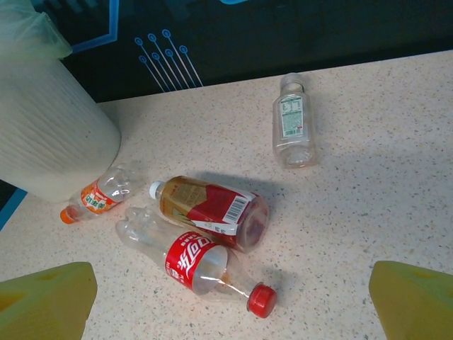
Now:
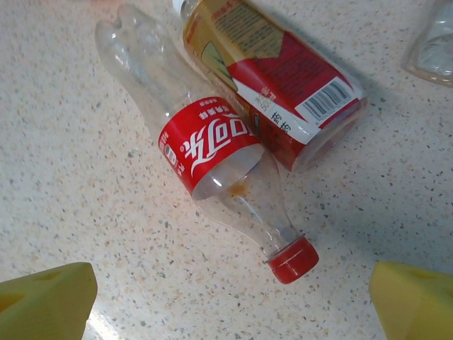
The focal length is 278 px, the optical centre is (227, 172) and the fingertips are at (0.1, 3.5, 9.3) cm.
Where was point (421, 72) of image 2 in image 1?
[293, 165]
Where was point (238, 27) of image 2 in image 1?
[183, 194]
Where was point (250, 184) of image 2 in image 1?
[230, 273]
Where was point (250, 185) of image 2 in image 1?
[230, 273]
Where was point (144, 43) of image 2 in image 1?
[143, 222]
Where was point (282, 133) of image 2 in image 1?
[224, 235]
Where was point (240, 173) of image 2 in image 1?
[222, 269]
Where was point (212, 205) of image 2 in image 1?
[213, 297]
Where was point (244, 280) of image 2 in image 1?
[250, 336]
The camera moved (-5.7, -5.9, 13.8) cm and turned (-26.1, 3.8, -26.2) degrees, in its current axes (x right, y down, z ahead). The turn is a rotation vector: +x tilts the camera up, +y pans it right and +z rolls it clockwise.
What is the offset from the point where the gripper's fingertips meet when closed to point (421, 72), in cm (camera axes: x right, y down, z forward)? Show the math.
Same point in image 1: (293, 165)
Lens distortion: small
Without the rotation = (293, 165) rotated by (26.1, -3.8, 26.2) degrees = (306, 64)
Disparity in x = 306 − 421 = -115 px
Pixels from centre = 306 − 227 = 79 px
Depth = (focal length × move right − pixels from centre × move ahead) ÷ disparity = (278 × (-5.7) − 79 × 13.8) ÷ (-115) = (-1584.6 − 1090.2) ÷ (-115) = -2674.8 ÷ (-115) = 23.3 cm
Right of the camera ≈ 16.5 cm
Down from the camera ≈ -8.5 cm
Offset = (right, down, depth) − fingertips = (16.5, -8.5, 23.3) − (0.1, 3.5, 9.3) = (16.4, -12.0, 14.0) cm
Between the fingers? no
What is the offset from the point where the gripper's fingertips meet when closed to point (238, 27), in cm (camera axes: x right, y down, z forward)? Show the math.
Same point in image 1: (183, 194)
Lens distortion: small
Without the rotation = (183, 194) rotated by (26.1, -3.8, 26.2) degrees = (185, 37)
Disparity in x = 185 − 238 = -53 px
Pixels from centre = 185 − 227 = -42 px
Depth = (focal length × move right − pixels from centre × move ahead) ÷ disparity = (278 × (-5.7) − (-42) × 13.8) ÷ (-53) = (-1584.6 − (-579.6)) ÷ (-53) = -1005 ÷ (-53) = 19.0 cm
Right of the camera ≈ 0.8 cm
Down from the camera ≈ -10.1 cm
Offset = (right, down, depth) − fingertips = (0.8, -10.1, 19.0) − (0.1, 3.5, 9.3) = (0.7, -13.6, 9.7) cm
Between the fingers? no
